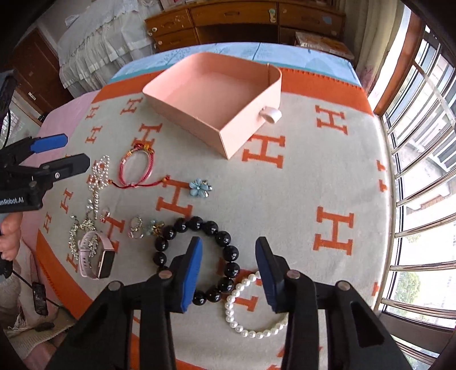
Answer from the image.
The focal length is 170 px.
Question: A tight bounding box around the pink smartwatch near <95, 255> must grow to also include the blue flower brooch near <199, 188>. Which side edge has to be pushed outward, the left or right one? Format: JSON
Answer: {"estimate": "right"}

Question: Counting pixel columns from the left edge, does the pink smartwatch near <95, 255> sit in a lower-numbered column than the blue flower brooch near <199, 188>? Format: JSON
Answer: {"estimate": "yes"}

